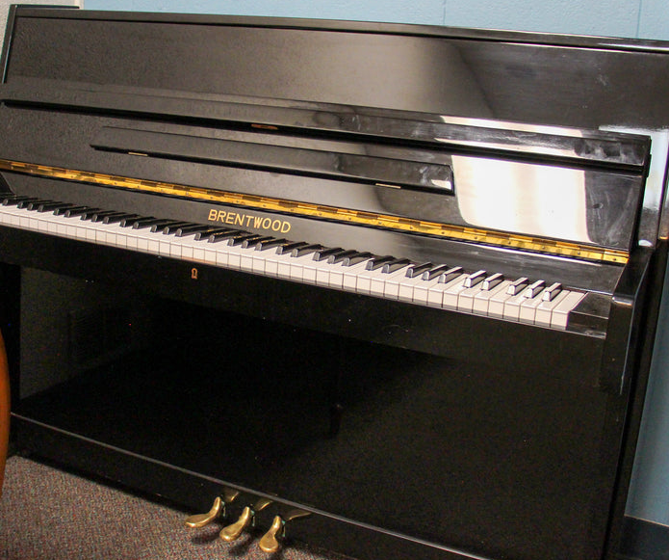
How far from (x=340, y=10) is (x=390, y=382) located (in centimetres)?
93

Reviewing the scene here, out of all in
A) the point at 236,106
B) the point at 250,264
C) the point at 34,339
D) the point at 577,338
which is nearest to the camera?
the point at 577,338

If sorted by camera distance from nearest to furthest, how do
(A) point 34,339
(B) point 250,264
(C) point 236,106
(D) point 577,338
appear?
(D) point 577,338, (B) point 250,264, (C) point 236,106, (A) point 34,339

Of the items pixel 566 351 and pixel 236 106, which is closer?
pixel 566 351

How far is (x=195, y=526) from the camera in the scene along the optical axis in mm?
1653

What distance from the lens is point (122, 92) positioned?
1702 millimetres

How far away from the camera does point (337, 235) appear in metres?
1.47

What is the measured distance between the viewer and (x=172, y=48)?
1733 millimetres

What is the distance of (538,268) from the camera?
1.33 meters

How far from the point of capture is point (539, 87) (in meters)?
1.47

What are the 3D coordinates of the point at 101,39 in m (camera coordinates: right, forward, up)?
(-0.56, 1.79, 0.57)

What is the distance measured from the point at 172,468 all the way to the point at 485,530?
0.74 metres

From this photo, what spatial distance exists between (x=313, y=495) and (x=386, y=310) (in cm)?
66

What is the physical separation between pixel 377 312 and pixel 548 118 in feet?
1.76

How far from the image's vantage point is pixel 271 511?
1.70m

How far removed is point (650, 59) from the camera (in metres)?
1.39

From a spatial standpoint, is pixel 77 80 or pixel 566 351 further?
pixel 77 80

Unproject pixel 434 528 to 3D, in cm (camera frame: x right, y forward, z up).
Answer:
(21, 162, -53)

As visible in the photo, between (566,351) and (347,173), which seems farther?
(347,173)

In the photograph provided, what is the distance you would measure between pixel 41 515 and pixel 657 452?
1444 millimetres

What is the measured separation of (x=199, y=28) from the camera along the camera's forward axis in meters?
1.72

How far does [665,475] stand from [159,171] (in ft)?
4.39

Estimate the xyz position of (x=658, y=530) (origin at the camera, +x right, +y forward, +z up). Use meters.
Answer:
(0.75, 1.76, -0.58)
